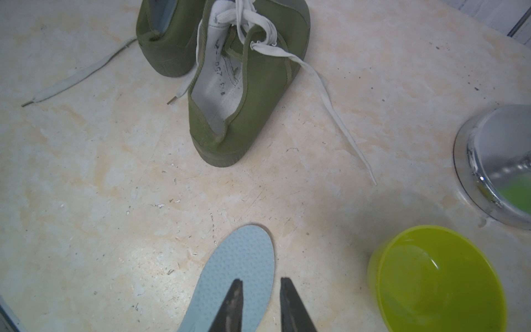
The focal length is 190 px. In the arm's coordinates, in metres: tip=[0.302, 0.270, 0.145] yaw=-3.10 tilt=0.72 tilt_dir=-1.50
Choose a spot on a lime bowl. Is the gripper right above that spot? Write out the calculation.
Lime bowl: at (436, 278)
Going straight down, the gripper lands at: (266, 250)
Gap right in the picture ≈ 0.188 m
Gap up in the picture ≈ -0.024 m
Picture right, in the arm's axes = (cos(yaw), sin(yaw)) = (cos(-3.10), sin(-3.10)) = (-0.999, -0.042)
Picture up, in the arm's axes = (-sin(yaw), cos(yaw)) = (0.042, -0.999)
Move = gap right × picture right + gap up × picture up = 0.188 × (-0.999, -0.042) + (-0.024) × (0.042, -0.999) = (-0.189, 0.016) m
New position = tip + move = (0.302, 0.270) + (-0.189, 0.016) = (0.113, 0.286) m
Distance to move = √((-0.189)² + 0.016²) = 0.190 m
Lined up (within 0.02 m)? 0.190 ≥ 0.02, so no
